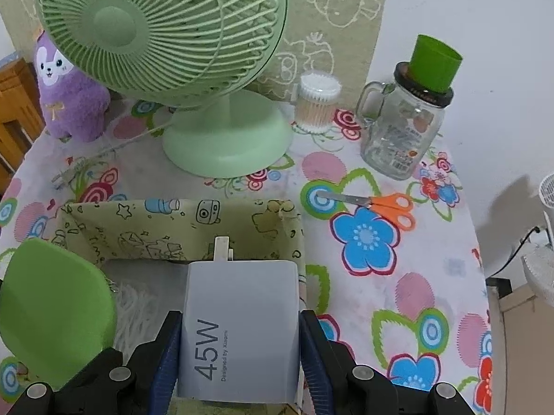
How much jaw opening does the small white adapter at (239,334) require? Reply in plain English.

The small white adapter at (239,334): about 4.3cm.

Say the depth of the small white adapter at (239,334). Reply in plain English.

Looks like 10.1cm.

